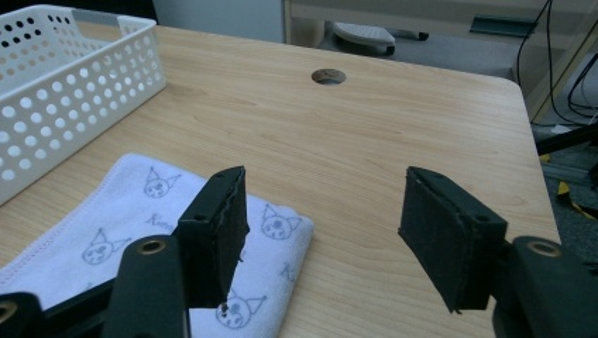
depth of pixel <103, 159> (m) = 0.310
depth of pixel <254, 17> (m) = 1.431
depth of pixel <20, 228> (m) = 0.249
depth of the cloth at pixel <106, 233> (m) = 0.214
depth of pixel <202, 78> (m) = 0.432
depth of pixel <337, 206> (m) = 0.262
